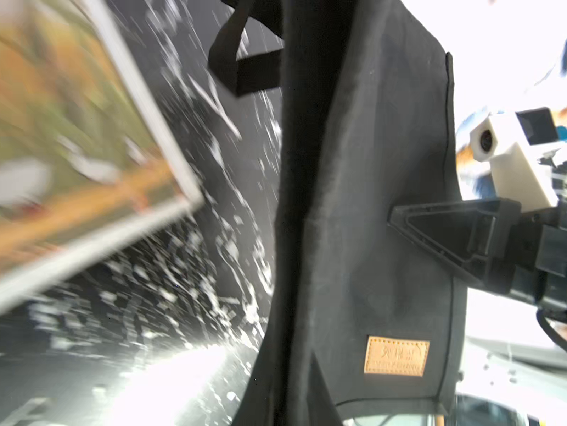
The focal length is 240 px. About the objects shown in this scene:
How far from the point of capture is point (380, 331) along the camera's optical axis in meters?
0.174

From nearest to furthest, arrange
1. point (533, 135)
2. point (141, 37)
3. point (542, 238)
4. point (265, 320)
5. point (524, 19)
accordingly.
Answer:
1. point (542, 238)
2. point (533, 135)
3. point (141, 37)
4. point (265, 320)
5. point (524, 19)

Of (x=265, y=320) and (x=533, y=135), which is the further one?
(x=265, y=320)

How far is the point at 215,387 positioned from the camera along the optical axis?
24.7 cm

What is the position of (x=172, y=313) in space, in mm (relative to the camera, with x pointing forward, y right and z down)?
(226, -104, 87)

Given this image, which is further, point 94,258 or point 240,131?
point 240,131

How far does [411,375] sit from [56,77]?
32.9cm

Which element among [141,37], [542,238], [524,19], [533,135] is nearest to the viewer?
[542,238]

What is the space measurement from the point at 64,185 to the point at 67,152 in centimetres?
2.2

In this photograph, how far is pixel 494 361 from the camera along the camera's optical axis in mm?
350

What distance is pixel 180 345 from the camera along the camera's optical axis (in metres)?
0.228

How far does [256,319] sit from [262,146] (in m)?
0.215

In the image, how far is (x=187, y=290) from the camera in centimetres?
23.9

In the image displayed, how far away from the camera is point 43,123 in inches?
6.35

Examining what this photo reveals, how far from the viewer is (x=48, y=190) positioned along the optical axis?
0.161 m

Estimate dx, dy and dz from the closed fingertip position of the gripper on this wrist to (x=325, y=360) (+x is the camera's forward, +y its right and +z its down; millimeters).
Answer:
(54, 24, 38)

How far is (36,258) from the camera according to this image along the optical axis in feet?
0.507

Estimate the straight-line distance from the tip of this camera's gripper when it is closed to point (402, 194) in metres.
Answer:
0.143

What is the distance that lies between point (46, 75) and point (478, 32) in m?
0.605

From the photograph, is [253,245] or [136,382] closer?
[136,382]

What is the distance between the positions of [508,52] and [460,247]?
449mm

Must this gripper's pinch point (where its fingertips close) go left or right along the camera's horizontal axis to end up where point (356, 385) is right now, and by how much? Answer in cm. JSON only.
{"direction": "right", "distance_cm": 4.9}

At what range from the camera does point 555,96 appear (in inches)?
15.31

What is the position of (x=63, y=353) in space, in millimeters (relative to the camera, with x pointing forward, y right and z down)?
(172, -154, 92)

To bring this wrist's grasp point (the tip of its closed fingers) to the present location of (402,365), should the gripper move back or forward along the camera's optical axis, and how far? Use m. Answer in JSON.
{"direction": "forward", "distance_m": 0.084}

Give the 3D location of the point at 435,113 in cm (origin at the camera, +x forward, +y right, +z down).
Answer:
(19.8, 13.0, -8.0)

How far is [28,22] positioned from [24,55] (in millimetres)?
22
